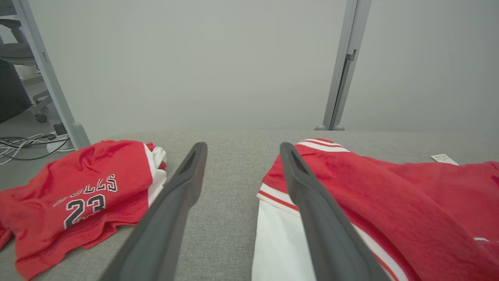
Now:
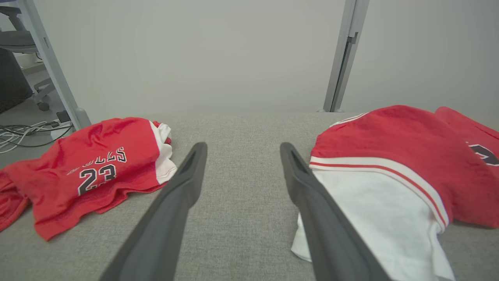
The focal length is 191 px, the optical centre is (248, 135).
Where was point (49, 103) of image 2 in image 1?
[47, 115]
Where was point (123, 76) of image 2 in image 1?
[121, 91]
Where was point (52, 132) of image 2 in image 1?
[48, 145]
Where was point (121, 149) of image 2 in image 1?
[112, 176]
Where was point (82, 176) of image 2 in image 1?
[68, 208]
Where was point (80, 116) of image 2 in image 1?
[77, 130]
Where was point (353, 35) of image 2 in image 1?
[351, 52]
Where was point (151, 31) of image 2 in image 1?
[150, 48]
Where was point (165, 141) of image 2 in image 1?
[159, 166]
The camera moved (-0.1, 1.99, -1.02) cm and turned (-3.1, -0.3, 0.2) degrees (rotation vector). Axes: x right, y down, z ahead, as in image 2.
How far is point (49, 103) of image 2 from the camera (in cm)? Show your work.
Same point in image 1: (47, 115)
Lens distortion: too large to triangulate
Depth ~ 136.3 cm
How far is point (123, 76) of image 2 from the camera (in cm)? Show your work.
Same point in image 1: (121, 91)
Lens distortion: small
Without the rotation = (121, 91) rotated by (3.1, 0.3, -0.2) degrees = (120, 81)
Parallax in y = 81 - 76 = 5 px, too small to triangulate
Depth ~ 67.3 cm
